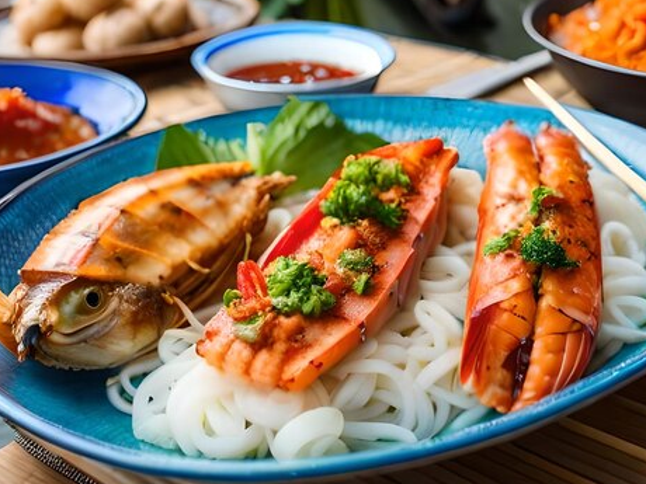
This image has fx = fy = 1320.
The longest measurement of the small white bowl with sauce at pixel (291, 62) is around 10.7 centimeters.
The camera is separated from the green herb garnish at pixel (274, 145) by 57.7 centimeters.
Measured along its longest side, the green herb garnish at pixel (274, 145) is about 9.9 centimeters.
In this photo, of the chopped broccoli garnish at pixel (367, 192) and the small white bowl with sauce at pixel (291, 62), the one closer to the camera is the chopped broccoli garnish.
Seen from the camera, the white noodle at pixel (382, 364) lies at a depth of 46.1 centimeters.
